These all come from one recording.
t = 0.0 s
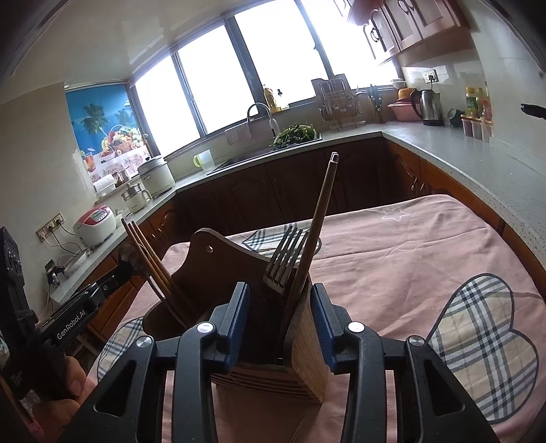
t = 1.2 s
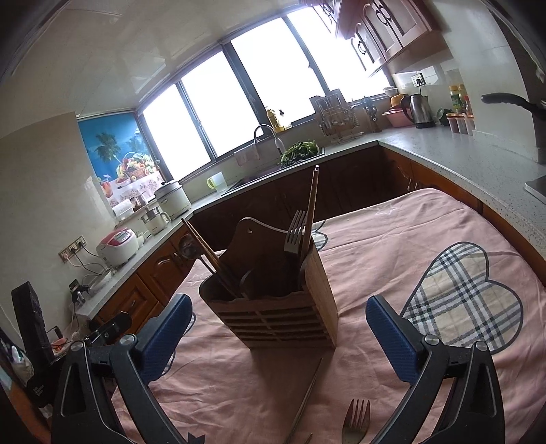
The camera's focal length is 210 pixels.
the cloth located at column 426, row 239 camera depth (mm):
321
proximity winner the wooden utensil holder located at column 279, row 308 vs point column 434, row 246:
wooden utensil holder located at column 279, row 308
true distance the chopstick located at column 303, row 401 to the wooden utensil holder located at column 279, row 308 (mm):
123
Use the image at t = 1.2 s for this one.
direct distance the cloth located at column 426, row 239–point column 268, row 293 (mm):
307
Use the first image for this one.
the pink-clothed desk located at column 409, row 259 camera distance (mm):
278
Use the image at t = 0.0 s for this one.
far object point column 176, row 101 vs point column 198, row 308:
point column 176, row 101
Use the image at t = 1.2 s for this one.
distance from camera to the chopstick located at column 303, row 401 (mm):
189
